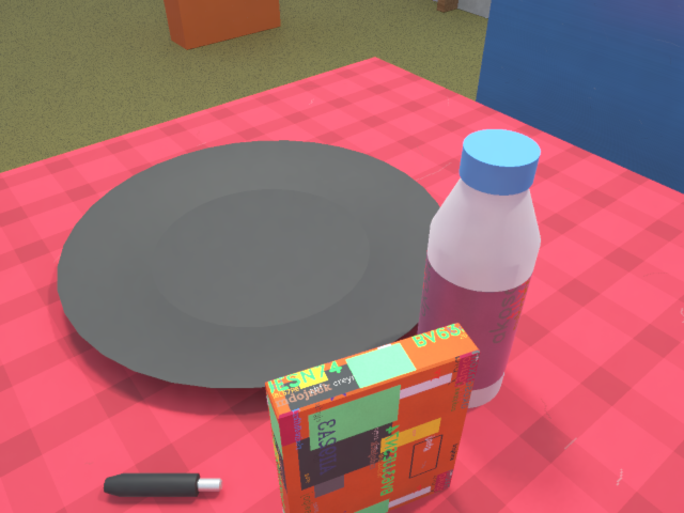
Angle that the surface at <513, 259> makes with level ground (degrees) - 69°
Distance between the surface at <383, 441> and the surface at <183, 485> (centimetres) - 10 centimetres
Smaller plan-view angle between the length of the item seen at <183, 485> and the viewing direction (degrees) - 90°
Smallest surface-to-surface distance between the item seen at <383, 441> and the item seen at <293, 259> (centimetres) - 5 centimetres
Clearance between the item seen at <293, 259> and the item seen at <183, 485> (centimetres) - 4 centimetres
